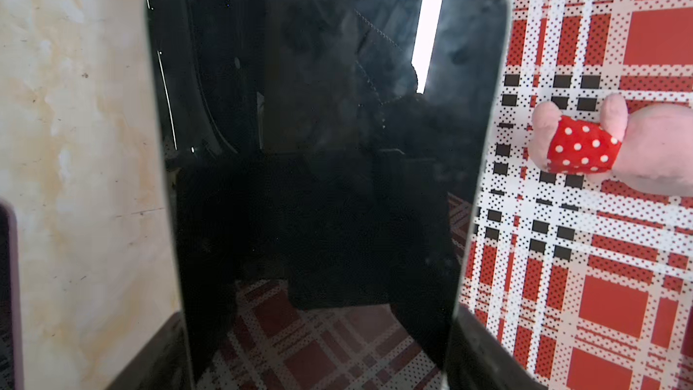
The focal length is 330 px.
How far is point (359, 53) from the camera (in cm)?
6.9
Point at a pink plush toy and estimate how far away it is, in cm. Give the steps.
Position in the image: (666, 149)
Edge pixels: (636, 190), (653, 104)
Apparent span = sqrt((653 - 636)^2 + (190 - 104)^2) = 88 px
Actual span ≈ 10.1 cm
Distance = focal length * actual span / apparent span = 330 * 10.1 / 88 = 37.9 cm
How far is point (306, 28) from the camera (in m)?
0.068
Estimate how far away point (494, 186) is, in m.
0.575
